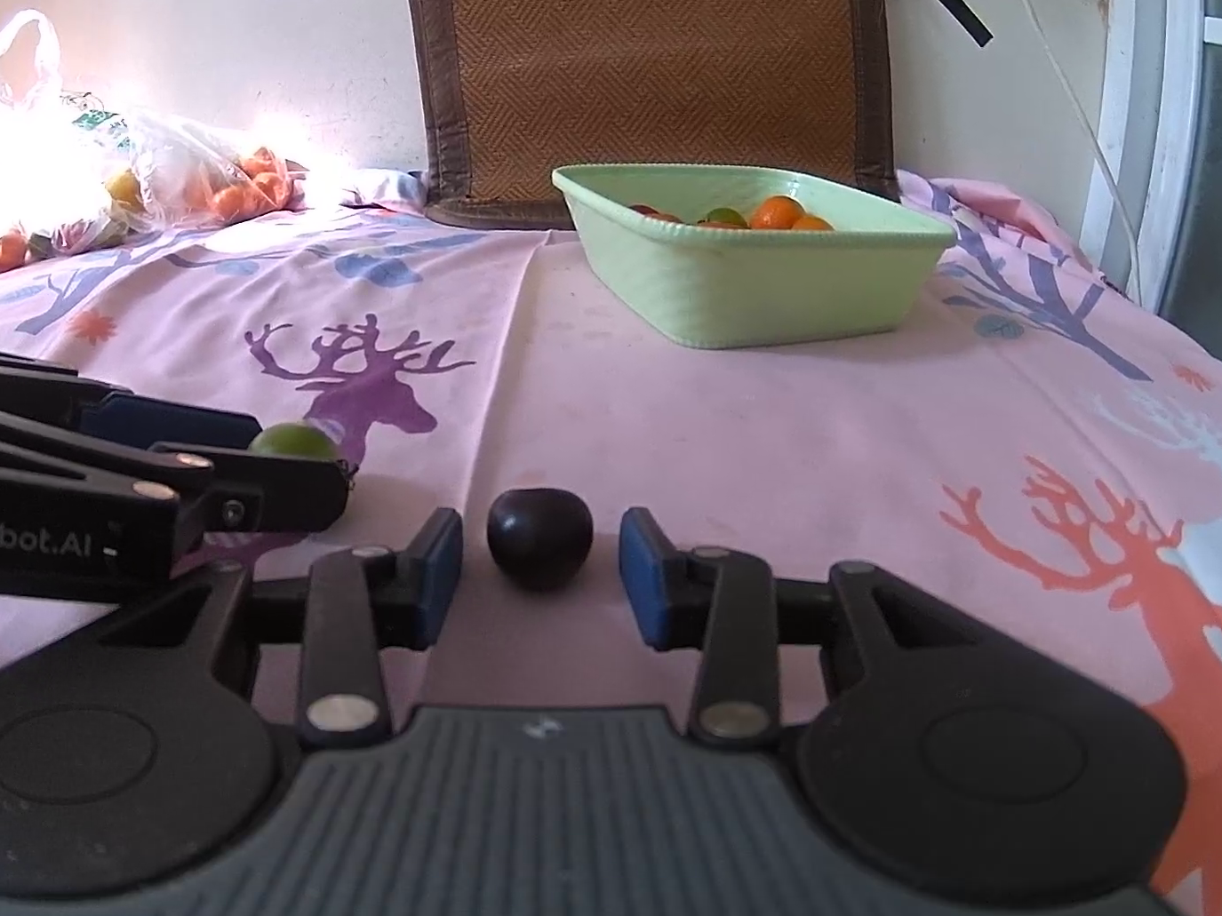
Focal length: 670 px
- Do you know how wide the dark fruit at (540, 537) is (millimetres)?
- about 23 mm
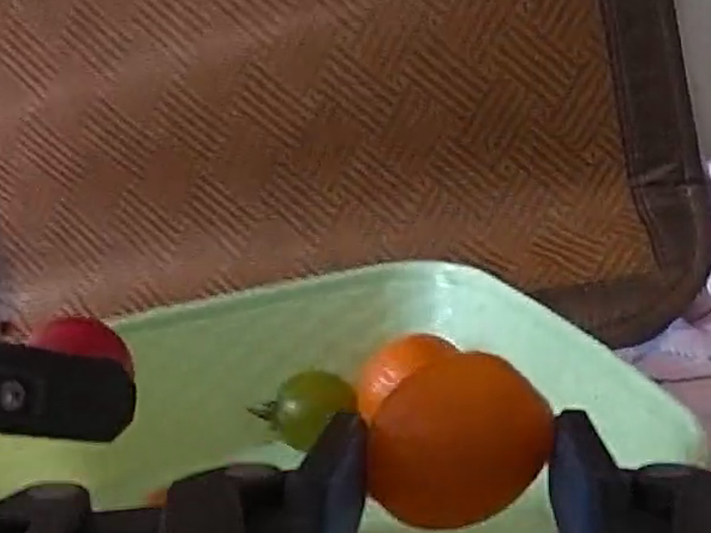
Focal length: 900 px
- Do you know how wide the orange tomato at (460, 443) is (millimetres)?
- about 30 mm
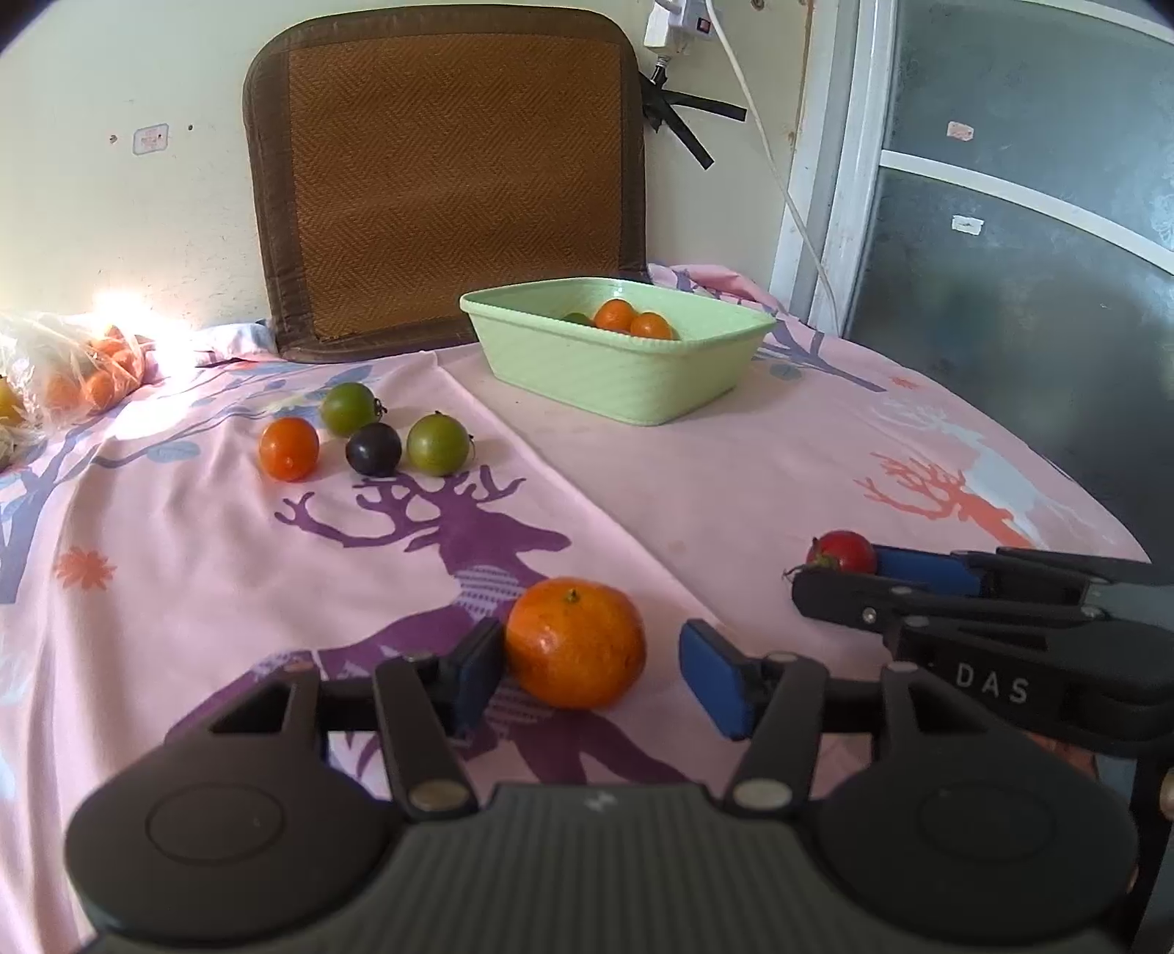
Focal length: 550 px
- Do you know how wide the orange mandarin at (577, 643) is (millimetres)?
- about 37 mm
